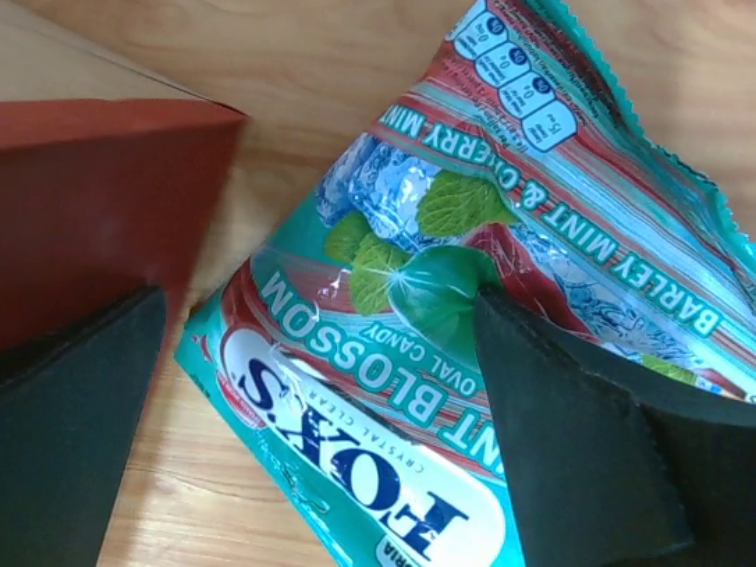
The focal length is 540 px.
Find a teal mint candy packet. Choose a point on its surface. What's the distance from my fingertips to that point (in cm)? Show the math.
Where the fingertips would meet: pixel (316, 300), depth ≈ 14.9 cm
Teal mint candy packet: pixel (508, 173), depth ≈ 12.9 cm
Forward = object depth − fingertip depth = 12.9 − 14.9 = -2.0 cm
Right of the fingertips ≈ 4.7 cm
Down from the fingertips ≈ -3.3 cm
Total distance = √(forward² + right² + down²) = √((-2.0)² + 4.7² + (-3.3)²) = 6.1 cm
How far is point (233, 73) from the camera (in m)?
0.16
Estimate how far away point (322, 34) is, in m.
0.15
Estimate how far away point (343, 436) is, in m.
0.15
